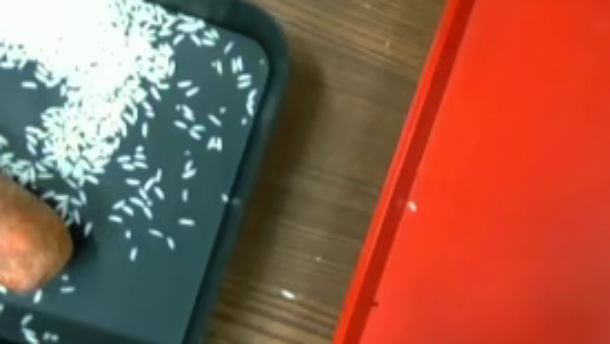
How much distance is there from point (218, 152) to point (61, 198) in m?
0.072

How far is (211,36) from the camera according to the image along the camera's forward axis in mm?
342

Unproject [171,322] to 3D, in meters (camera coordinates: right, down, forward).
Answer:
(-0.060, 0.069, 0.349)

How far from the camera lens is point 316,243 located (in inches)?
13.78

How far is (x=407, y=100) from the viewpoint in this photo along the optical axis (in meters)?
0.347

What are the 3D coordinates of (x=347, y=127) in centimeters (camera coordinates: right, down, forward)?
(2.1, -2.1, 34.8)

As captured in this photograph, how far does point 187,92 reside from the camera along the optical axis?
344 mm

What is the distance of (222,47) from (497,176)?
0.145 m

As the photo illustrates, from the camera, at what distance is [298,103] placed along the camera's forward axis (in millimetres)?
347

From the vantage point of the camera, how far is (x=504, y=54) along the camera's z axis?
34.4 centimetres

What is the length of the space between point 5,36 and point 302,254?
16.5 centimetres

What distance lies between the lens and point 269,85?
343 millimetres

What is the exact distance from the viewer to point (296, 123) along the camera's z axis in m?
0.348

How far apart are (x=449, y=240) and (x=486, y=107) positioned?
68mm

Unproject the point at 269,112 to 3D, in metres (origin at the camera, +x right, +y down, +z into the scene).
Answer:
(-0.015, -0.028, 0.342)

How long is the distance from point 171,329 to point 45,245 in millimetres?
69

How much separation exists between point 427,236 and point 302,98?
8.9cm

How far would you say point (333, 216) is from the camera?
350mm
